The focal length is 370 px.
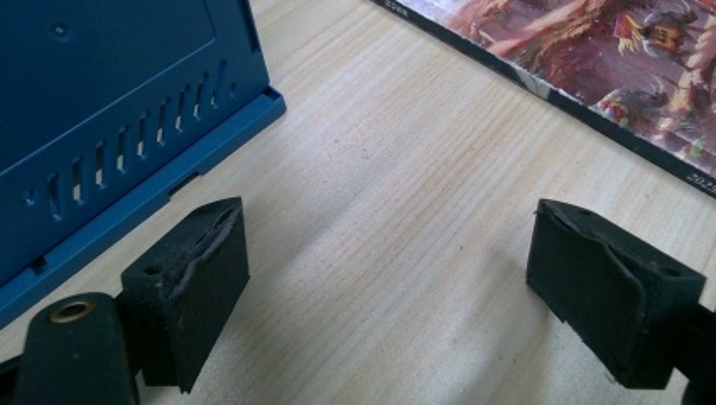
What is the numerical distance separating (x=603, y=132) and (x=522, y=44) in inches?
1.77

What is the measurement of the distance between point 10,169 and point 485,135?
131 mm

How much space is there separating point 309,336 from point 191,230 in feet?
0.136

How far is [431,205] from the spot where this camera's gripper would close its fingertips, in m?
0.015

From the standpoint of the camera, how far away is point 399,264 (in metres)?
0.104

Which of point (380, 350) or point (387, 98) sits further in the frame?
point (387, 98)

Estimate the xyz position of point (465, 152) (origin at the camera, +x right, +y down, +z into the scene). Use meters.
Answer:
(0.036, -0.017, 0.122)

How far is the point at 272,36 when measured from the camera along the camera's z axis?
152 mm

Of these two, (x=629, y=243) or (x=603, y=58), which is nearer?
(x=629, y=243)

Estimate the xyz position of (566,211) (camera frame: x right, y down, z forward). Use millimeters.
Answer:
(47, 2, 82)

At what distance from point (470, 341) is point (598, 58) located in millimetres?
117

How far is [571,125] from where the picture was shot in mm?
128

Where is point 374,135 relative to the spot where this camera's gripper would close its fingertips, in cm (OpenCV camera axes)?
(-0.4, -3.0, 1.3)

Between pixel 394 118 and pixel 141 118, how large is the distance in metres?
0.078

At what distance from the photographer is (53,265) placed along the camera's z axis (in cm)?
9.8

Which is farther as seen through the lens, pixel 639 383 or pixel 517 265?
pixel 517 265

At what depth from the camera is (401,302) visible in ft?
0.324

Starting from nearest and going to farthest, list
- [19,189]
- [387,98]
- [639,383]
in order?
[639,383]
[19,189]
[387,98]

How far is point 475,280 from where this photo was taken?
0.101m

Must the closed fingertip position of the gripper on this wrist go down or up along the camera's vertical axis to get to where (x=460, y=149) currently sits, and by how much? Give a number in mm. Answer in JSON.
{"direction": "up", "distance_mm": 25}

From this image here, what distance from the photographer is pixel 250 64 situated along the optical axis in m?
0.117

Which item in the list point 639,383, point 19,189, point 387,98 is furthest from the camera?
point 387,98

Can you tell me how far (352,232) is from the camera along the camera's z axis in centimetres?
10.9

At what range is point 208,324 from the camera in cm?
7.1

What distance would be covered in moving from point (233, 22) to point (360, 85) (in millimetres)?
50

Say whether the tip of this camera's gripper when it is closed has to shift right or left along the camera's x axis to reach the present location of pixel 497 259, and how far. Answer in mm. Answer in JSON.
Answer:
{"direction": "right", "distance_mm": 30}

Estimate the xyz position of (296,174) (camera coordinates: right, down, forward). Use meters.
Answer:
(-0.020, -0.009, 0.119)
